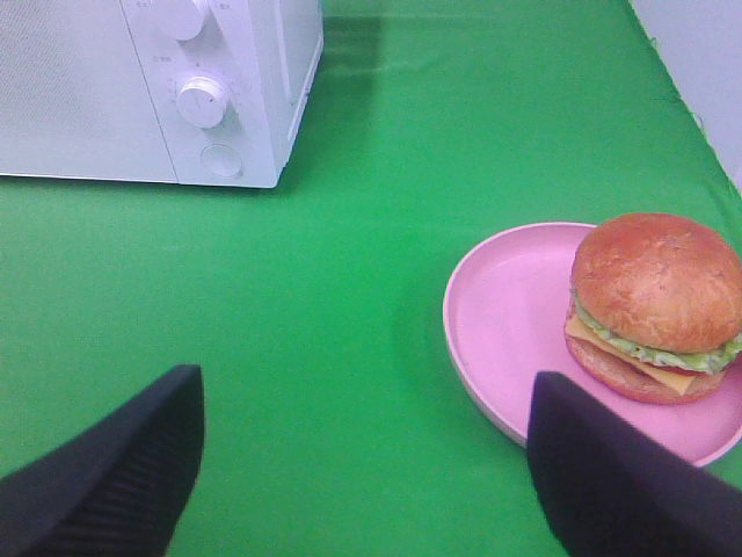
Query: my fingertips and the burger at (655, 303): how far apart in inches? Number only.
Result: 11.0
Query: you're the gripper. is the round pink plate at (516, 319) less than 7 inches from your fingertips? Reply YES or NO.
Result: NO
